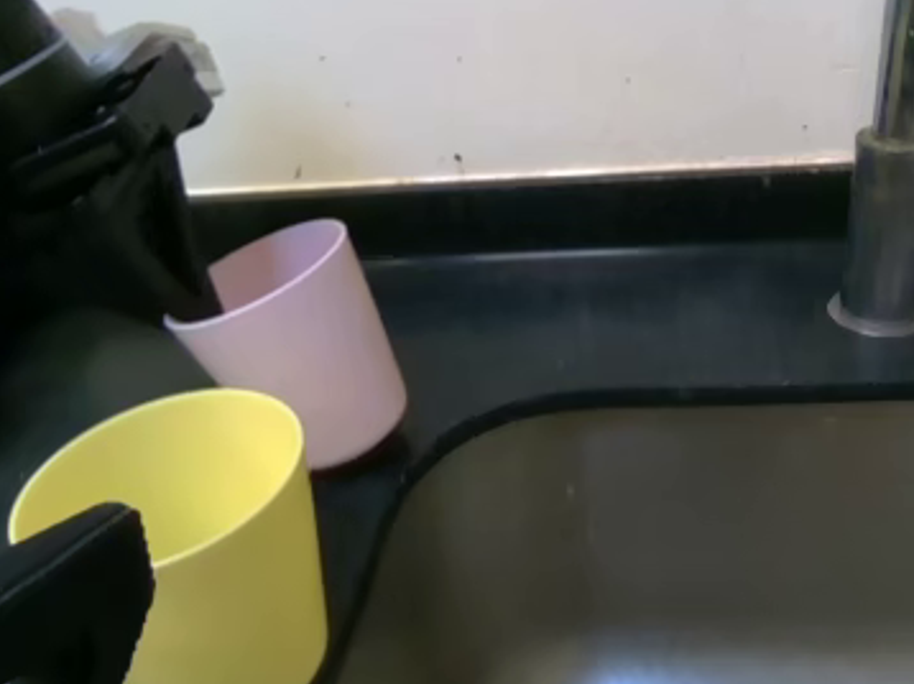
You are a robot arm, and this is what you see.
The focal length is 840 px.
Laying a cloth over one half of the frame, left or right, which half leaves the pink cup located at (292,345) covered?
left
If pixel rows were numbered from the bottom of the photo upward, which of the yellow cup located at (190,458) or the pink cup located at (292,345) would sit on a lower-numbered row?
the yellow cup
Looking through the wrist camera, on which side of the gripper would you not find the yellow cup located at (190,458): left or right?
right
